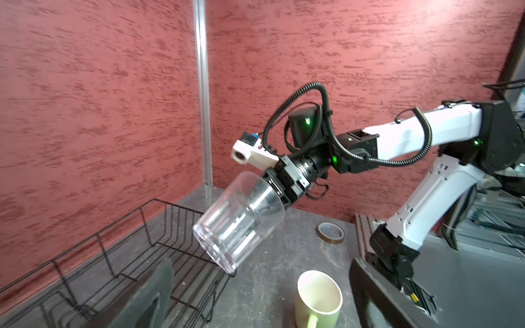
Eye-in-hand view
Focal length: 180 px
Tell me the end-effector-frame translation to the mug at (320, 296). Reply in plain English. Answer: 0.123 m to the right, 0.315 m down and 0.160 m forward from the fingertips.
